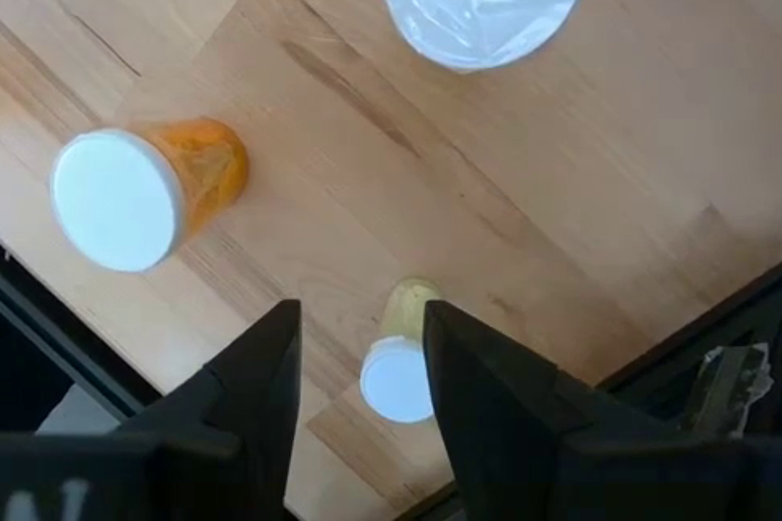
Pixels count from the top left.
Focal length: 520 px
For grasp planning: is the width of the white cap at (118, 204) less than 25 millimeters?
nope
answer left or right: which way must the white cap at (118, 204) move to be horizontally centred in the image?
right
